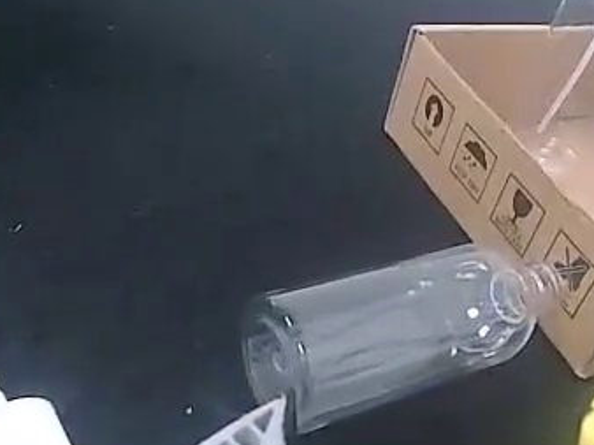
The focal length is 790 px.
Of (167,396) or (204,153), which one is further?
(204,153)

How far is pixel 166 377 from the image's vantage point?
0.273 metres

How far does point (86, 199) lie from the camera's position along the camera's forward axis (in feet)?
1.125

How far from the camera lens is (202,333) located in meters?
0.290

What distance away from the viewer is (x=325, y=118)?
0.414m

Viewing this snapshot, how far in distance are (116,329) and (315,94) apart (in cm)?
19.3

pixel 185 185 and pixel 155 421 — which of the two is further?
pixel 185 185

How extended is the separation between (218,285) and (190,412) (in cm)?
6.0

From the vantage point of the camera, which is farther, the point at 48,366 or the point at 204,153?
the point at 204,153

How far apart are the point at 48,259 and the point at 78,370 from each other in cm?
5.7

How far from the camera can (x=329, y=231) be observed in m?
0.338

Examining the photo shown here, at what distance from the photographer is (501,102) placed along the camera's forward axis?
403mm

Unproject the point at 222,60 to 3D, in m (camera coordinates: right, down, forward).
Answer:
(-0.039, -0.086, 0.446)

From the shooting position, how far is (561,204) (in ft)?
0.933

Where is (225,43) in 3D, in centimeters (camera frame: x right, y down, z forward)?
(-3.8, -9.9, 46.2)

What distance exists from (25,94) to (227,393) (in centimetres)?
20.1

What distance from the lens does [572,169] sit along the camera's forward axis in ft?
1.312
